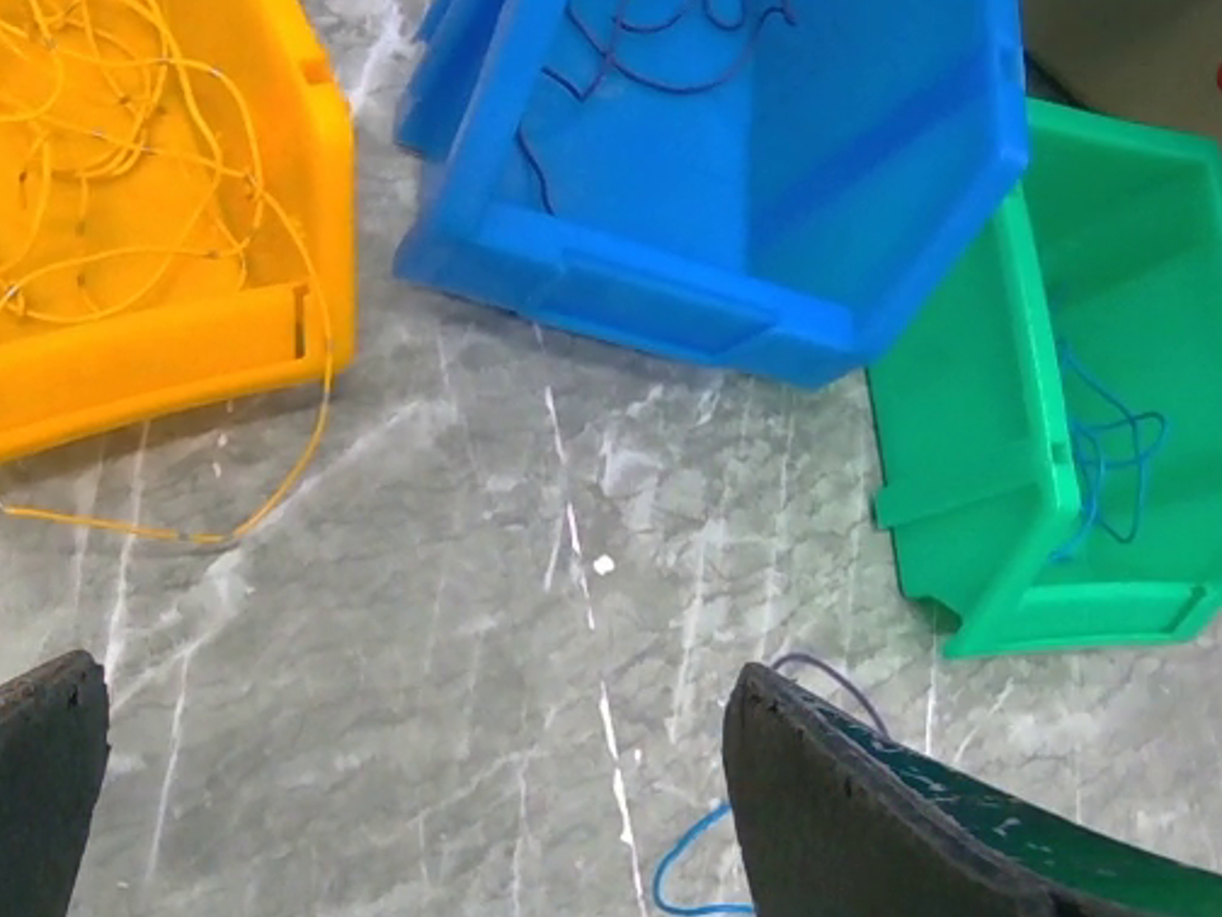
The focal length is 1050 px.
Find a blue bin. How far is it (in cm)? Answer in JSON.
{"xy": [721, 209], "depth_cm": 38.4}
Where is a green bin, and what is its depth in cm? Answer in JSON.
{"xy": [1106, 270], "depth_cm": 41.0}
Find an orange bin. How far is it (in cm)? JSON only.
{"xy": [49, 137], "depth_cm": 29.4}
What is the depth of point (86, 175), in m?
0.293
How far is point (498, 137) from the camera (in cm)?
26.0
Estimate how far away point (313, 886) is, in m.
0.284
